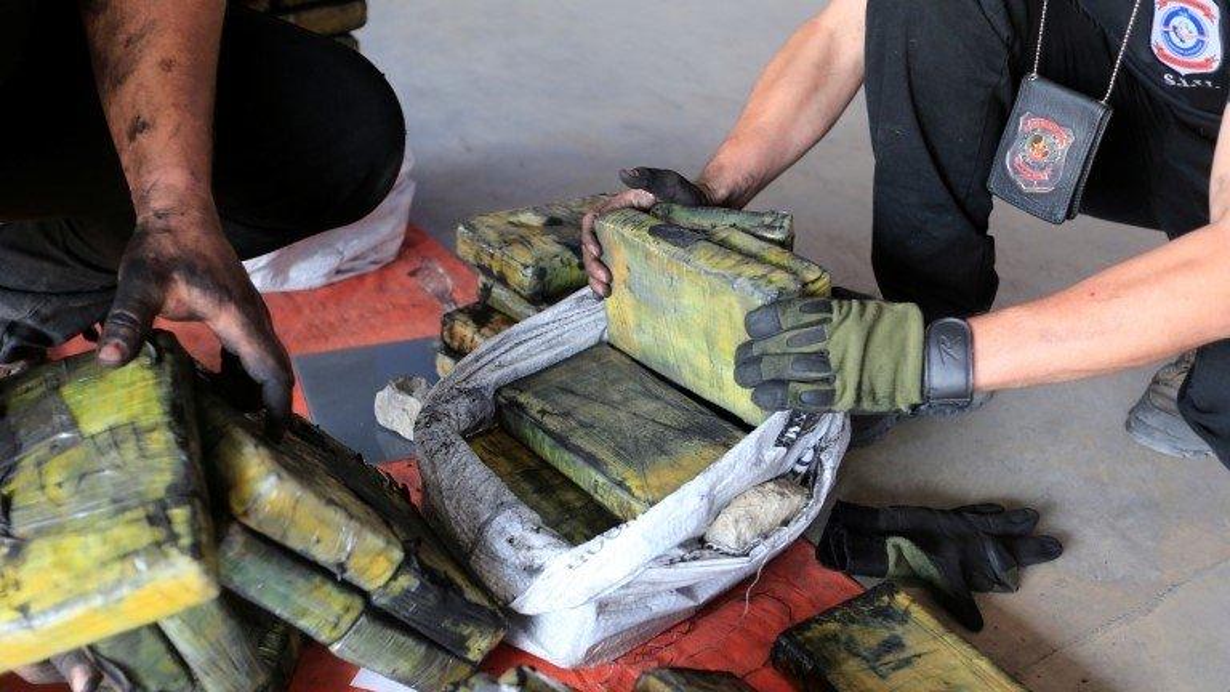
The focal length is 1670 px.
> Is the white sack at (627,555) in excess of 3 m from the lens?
No.
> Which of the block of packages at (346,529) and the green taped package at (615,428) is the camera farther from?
The green taped package.
